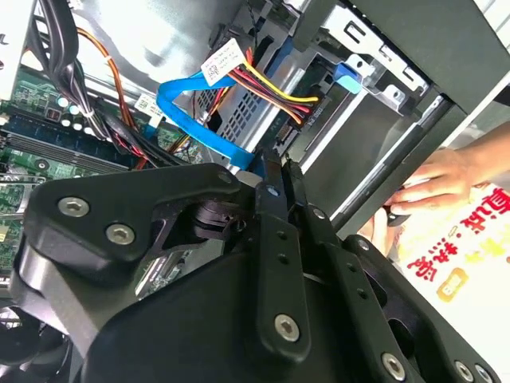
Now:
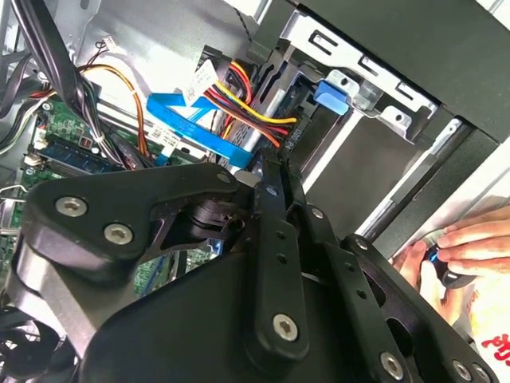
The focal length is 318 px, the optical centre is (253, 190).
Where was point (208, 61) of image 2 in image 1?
[233, 40]
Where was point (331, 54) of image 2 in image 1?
[359, 43]
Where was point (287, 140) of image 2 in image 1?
[310, 117]
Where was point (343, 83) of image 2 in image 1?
[358, 65]
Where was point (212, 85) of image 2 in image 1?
[239, 65]
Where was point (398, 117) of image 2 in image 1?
[395, 94]
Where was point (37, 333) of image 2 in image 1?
[16, 319]
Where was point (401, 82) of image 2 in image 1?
[407, 66]
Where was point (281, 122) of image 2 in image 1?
[303, 101]
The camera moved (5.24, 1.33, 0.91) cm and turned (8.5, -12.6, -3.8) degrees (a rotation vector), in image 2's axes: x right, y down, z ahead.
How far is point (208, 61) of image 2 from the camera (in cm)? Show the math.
In image 1: (233, 40)
Lens distortion: small
Without the rotation = (233, 40) rotated by (-8.5, 12.6, 3.8) degrees = (311, 94)
Shift in x = 311 - 208 = 103 px
Pixels from centre = 311 - 253 = 58 px
Depth = (focal length · move right - pixels from centre · move ahead) / shift = (318 · 5.24 - 58 · 0.91) / 103 = (1666.32 - 52.78) / 103 = 1613.54 / 103 = 15.7 cm
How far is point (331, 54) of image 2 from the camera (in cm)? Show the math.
In image 1: (359, 43)
Lens distortion: small
Without the rotation = (359, 43) rotated by (-8.5, 12.6, 3.8) degrees = (444, 95)
Shift in x = 444 - 331 = 113 px
Pixels from centre = 444 - 253 = 191 px
Depth = (focal length · move right - pixels from centre · move ahead) / shift = (318 · 5.24 - 191 · 0.91) / 113 = (1666.32 - 173.81) / 113 = 1492.51 / 113 = 13.2 cm
